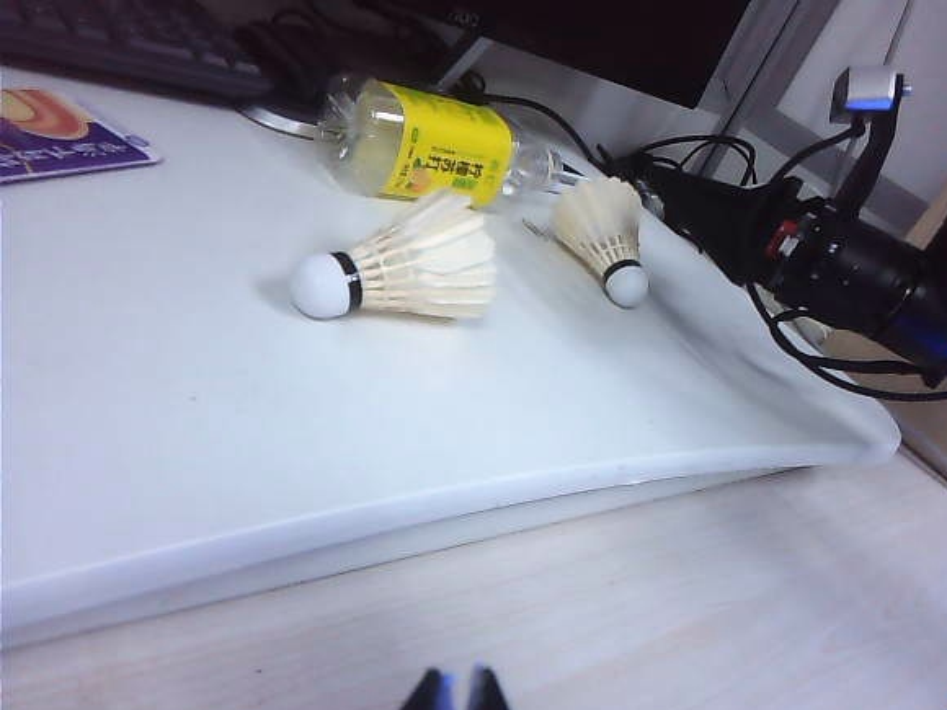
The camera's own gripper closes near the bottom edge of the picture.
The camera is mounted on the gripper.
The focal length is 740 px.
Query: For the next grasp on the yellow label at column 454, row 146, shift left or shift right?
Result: left
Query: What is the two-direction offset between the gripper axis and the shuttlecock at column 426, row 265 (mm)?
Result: left by 42mm; down by 30mm
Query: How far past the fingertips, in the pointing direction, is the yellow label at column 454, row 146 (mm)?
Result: 402mm
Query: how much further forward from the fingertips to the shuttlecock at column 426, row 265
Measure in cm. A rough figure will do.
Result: 25cm
